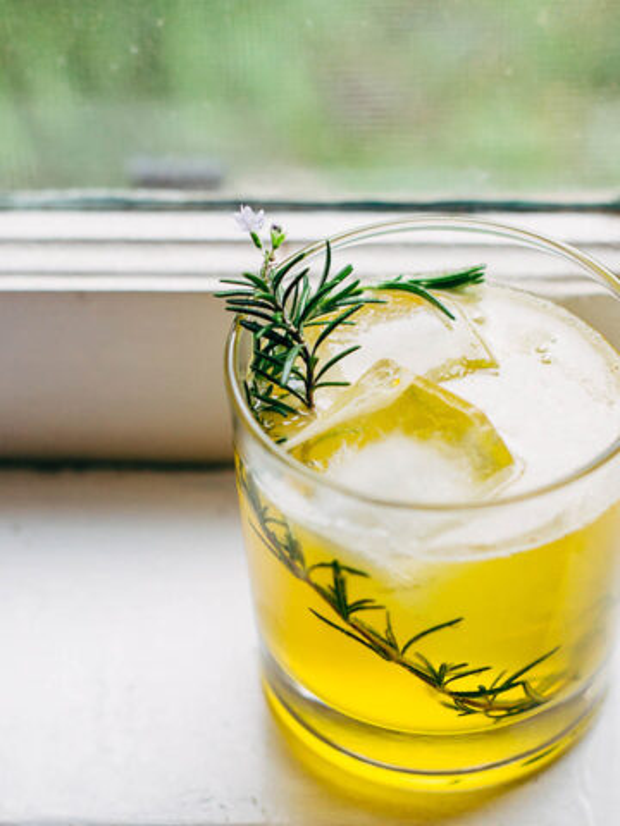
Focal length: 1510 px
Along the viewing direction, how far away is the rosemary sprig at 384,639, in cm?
about 31.4 centimetres

